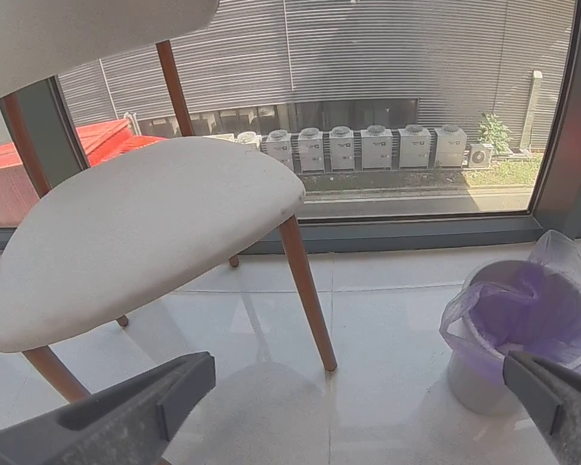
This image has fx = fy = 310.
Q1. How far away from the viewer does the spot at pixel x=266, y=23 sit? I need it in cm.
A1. About 61.5 centimeters

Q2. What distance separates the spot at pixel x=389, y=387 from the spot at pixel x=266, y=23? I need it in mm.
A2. About 811 millimeters

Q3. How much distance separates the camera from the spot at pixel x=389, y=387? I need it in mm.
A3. About 544 millimeters

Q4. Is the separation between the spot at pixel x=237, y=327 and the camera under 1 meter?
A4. Yes

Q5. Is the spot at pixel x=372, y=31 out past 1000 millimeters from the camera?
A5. No

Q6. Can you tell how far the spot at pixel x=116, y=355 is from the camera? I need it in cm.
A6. About 69.4 centimeters

